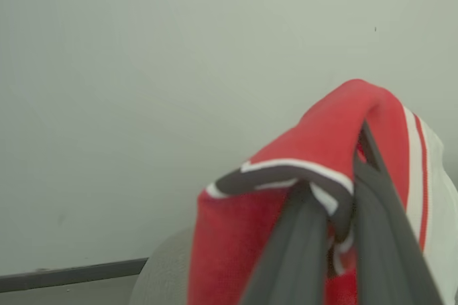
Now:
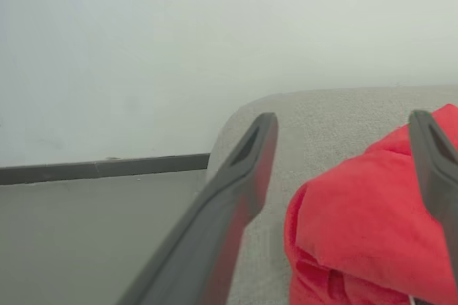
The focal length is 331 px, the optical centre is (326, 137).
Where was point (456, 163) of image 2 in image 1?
moved
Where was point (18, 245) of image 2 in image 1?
out of view
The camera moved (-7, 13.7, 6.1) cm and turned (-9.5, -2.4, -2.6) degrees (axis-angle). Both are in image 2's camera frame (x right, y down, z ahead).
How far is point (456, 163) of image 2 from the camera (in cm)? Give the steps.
Same point in image 1: it moved, so can't triangulate
Depth by eye ≈ 8.5 cm
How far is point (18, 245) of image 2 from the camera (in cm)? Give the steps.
Same point in image 1: out of view, so can't triangulate
Depth by eye ≈ 61.1 cm
